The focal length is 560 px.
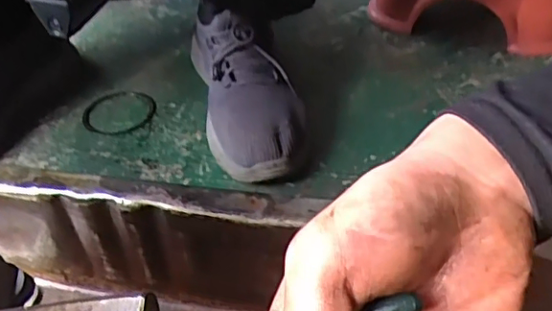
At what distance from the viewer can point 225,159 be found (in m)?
0.524

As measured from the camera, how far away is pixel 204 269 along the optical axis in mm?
388

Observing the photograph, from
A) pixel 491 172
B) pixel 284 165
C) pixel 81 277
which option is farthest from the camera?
pixel 284 165

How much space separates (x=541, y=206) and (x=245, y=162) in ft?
1.087

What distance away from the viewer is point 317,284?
16.5 centimetres

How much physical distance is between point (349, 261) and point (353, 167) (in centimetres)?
37.6

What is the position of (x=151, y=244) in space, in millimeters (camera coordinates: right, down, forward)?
(-85, 61, 387)

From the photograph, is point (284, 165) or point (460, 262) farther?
point (284, 165)

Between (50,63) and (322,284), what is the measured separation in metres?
0.513

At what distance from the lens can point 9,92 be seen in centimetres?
58.5

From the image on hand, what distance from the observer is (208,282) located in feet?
1.308

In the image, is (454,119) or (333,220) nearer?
(333,220)

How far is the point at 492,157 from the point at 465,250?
0.035m

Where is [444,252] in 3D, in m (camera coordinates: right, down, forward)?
(0.054, 0.031, 0.182)

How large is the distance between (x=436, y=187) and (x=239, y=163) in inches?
13.21

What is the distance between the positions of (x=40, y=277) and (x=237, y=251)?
0.174 meters

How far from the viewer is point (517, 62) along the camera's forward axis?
0.668 metres

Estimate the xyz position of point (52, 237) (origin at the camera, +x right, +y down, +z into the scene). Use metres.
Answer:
(-0.160, 0.059, 0.404)

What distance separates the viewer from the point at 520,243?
0.190 m

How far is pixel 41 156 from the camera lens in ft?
1.853

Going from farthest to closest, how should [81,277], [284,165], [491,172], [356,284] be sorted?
[284,165] → [81,277] → [491,172] → [356,284]

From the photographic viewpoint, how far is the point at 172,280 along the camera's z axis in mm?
414
